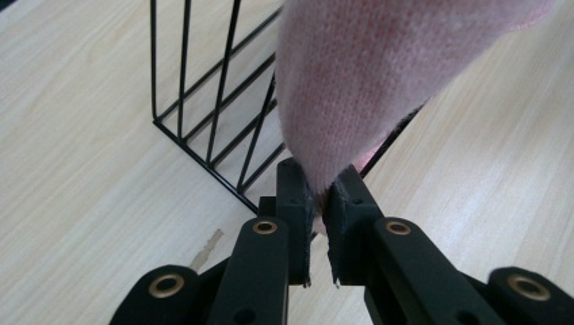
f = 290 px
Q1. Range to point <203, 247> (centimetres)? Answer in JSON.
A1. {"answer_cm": 21.6}

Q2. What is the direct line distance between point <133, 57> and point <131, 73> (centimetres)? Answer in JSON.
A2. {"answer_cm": 1.8}

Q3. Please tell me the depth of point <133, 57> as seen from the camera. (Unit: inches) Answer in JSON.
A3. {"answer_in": 10.7}

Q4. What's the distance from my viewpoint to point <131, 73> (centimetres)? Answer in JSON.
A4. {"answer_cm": 26.7}

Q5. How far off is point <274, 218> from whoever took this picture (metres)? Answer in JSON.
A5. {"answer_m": 0.076}

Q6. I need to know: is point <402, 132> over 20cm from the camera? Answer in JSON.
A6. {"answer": true}

